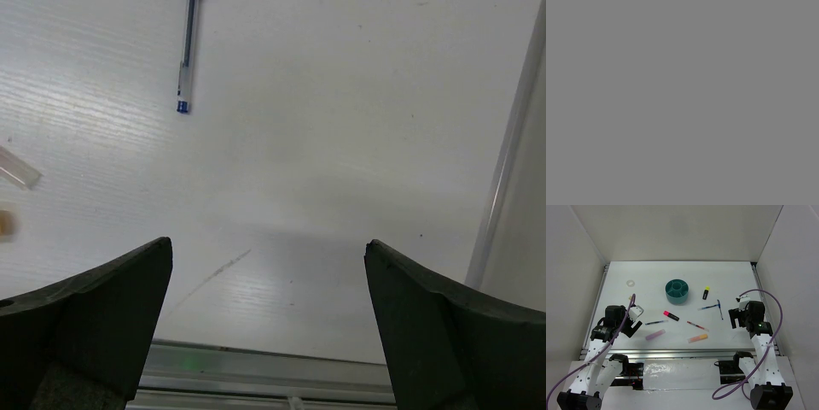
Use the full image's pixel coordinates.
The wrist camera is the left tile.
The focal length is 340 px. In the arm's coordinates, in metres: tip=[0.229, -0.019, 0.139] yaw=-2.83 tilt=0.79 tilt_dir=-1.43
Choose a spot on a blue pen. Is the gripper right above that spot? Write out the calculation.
Blue pen: pixel (186, 60)
Going straight down, the gripper lands at: (248, 210)
Error right in the image ~ -0.046 m
Error up in the image ~ 0.116 m
Image right, in the arm's axes = (cos(yaw), sin(yaw)) = (cos(-2.83), sin(-2.83)) = (-0.952, -0.307)
Image up, in the arm's axes = (-sin(yaw), cos(yaw)) = (0.307, -0.952)
Move = error right * image right + error up * image up = -0.046 * (-0.952, -0.307) + 0.116 * (0.307, -0.952) = (0.079, -0.096) m
Goal = tip + move = (0.229, -0.019) + (0.079, -0.096) = (0.308, -0.115) m
Length of the move = sqrt(0.079**2 + (-0.096)**2) = 0.124 m
Lined up (within 0.02 m)? 0.124 >= 0.02, so no
